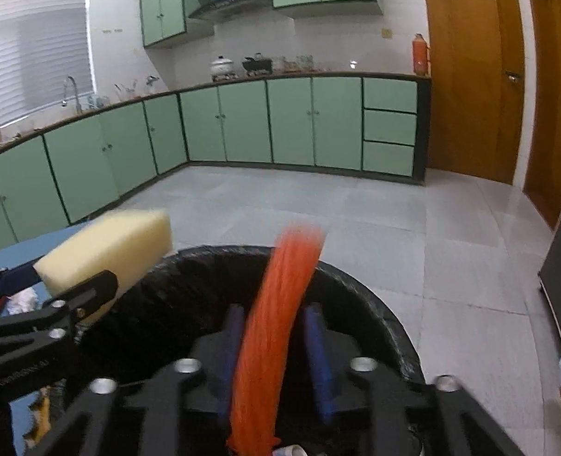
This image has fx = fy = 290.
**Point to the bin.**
(362, 292)

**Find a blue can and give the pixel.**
blue can not found

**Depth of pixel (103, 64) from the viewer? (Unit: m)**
2.01 m

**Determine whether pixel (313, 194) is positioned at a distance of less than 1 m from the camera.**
nope

